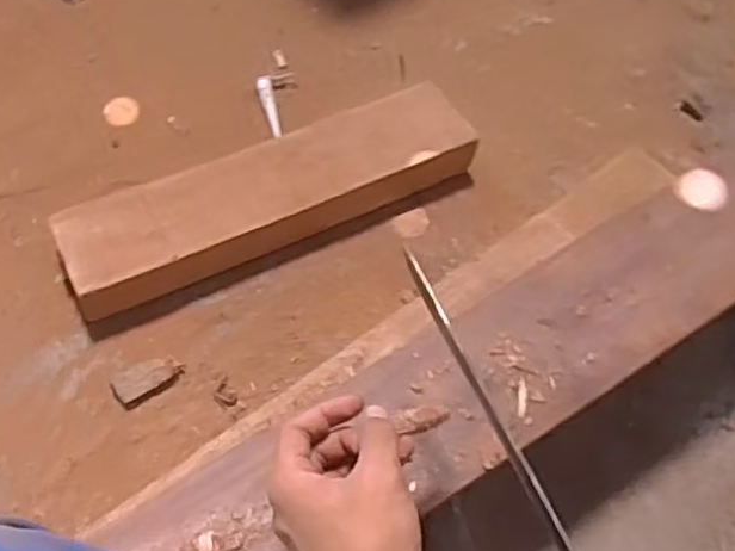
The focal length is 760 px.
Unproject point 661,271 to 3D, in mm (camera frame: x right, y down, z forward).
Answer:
(228, 2, 683)

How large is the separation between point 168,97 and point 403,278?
1.238 ft

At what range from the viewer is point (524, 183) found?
982 millimetres

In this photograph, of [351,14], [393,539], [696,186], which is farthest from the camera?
[351,14]

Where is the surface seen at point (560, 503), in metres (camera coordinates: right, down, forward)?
(0.178, 0.224, 0.765)

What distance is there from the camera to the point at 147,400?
0.744m

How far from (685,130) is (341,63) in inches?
16.84

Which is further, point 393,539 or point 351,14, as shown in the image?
point 351,14

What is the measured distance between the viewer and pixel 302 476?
1.300ft

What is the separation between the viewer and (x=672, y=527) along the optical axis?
2.560 feet

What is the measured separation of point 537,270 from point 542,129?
39.4 centimetres

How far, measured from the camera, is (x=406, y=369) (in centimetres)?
59.4

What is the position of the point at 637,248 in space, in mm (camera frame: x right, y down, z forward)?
(212, -17, 691)

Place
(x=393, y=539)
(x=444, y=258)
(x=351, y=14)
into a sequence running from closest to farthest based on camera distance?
(x=393, y=539), (x=444, y=258), (x=351, y=14)

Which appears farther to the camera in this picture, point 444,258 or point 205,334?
point 444,258

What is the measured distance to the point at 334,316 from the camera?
0.829 metres

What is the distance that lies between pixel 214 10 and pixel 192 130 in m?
0.207

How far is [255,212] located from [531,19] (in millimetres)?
529

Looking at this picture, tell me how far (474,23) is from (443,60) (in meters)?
0.101

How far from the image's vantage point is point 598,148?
997mm

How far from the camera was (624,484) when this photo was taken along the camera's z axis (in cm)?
79.0

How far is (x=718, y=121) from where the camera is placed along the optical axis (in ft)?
3.535

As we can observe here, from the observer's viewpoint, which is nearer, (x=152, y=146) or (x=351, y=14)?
(x=152, y=146)
